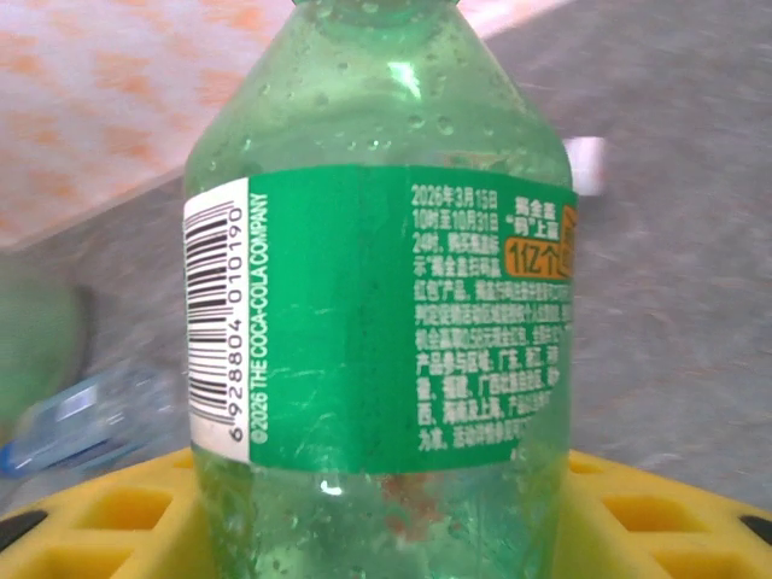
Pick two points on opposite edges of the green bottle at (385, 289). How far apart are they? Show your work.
Actual size ≈ 5.4 cm
Endpoints: (187, 289), (571, 289)
Apparent size = 571 - 187 = 384 px
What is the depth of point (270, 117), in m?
0.060
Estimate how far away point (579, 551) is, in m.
0.067
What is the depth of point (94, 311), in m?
0.483
